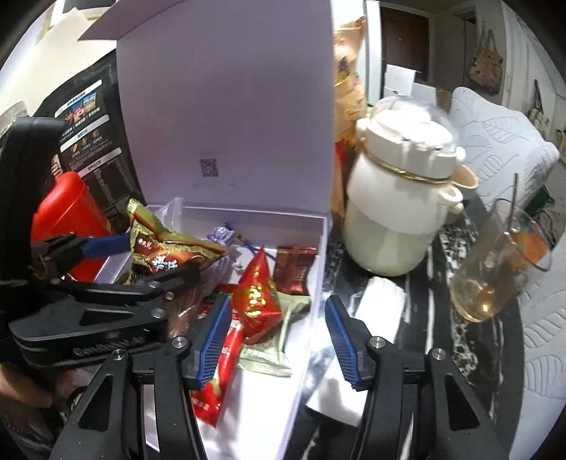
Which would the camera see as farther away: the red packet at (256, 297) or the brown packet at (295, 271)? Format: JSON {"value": "brown packet"}
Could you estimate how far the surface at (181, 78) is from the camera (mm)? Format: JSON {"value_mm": 136}
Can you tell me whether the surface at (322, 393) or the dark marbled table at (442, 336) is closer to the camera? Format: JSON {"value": "surface at (322, 393)"}
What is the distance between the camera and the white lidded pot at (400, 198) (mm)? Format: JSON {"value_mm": 136}
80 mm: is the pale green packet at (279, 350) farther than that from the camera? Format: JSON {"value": true}
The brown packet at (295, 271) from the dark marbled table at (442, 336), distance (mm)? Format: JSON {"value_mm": 169}
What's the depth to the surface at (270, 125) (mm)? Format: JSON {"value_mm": 152}
